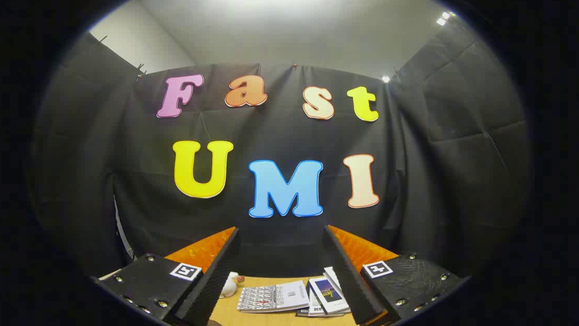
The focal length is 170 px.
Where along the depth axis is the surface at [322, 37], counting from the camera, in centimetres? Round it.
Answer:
150 cm
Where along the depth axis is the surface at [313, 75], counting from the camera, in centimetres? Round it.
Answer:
91 cm
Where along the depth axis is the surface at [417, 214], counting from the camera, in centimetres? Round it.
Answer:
60 cm
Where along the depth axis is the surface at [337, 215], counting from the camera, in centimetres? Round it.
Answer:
76 cm
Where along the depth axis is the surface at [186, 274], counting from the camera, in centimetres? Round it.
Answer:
5 cm
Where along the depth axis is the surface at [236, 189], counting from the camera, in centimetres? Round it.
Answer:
75 cm
